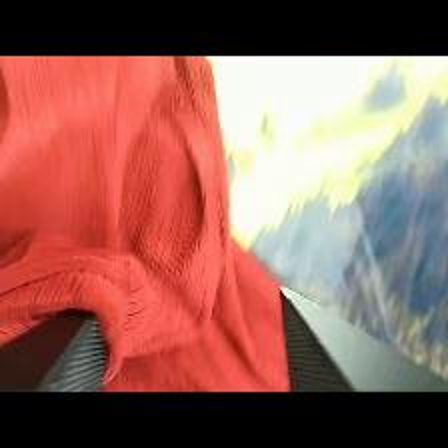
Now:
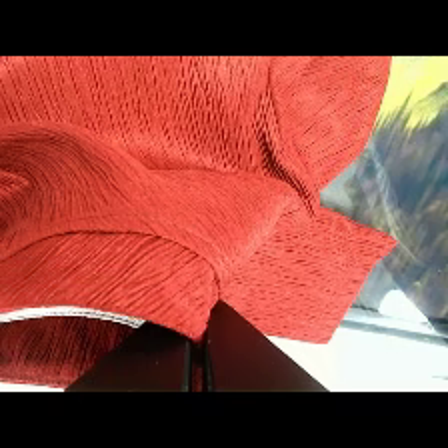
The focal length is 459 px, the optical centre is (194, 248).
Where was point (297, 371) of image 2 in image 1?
on the gripper
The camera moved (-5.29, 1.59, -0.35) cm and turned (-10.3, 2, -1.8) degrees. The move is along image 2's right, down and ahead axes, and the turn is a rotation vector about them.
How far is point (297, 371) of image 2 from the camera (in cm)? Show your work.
In image 1: it moves with the camera, so can't triangulate
Depth by eye ≈ 15.1 cm
